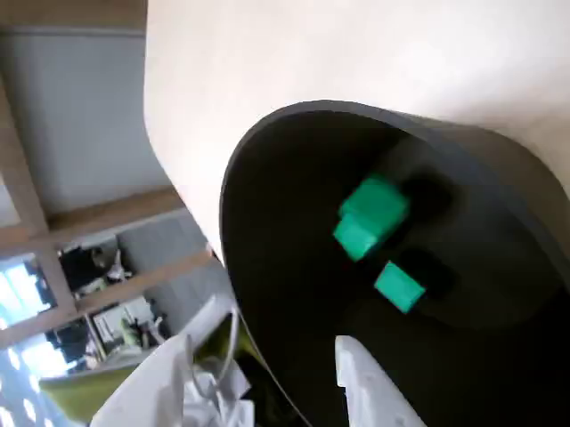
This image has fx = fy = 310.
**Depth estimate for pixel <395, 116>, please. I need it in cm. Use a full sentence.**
Pixel <395, 116> appears at a camera distance of 6.0 centimetres.

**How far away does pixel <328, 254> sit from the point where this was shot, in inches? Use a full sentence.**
The z-distance from the camera to pixel <328, 254> is 7.3 inches.

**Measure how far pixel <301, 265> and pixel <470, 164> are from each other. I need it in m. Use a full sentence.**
Between pixel <301, 265> and pixel <470, 164>, the distance is 0.130 metres.

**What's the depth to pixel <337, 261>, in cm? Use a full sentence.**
Along the camera's viewing axis, pixel <337, 261> is 18.8 centimetres out.

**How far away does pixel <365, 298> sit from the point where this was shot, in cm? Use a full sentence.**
Pixel <365, 298> lies at roughly 18.6 centimetres from the camera.

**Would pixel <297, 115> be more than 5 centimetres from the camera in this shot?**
yes

